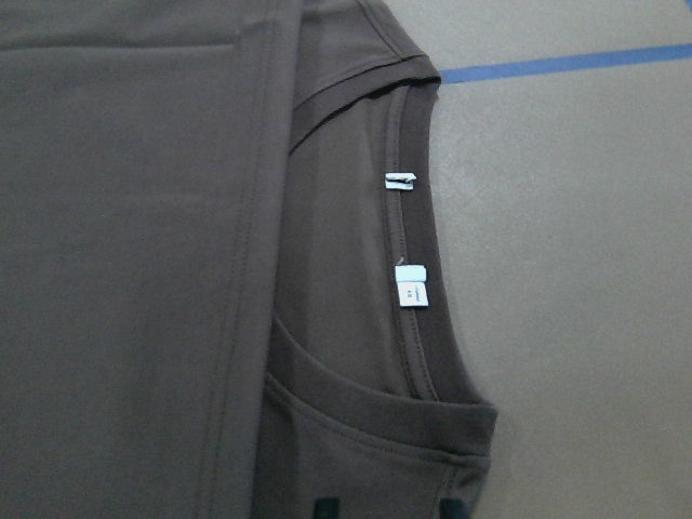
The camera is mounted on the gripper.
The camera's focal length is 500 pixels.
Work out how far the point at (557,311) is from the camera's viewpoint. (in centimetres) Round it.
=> 21 cm
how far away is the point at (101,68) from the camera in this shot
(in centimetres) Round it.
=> 29 cm
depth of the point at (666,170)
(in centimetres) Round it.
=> 24 cm
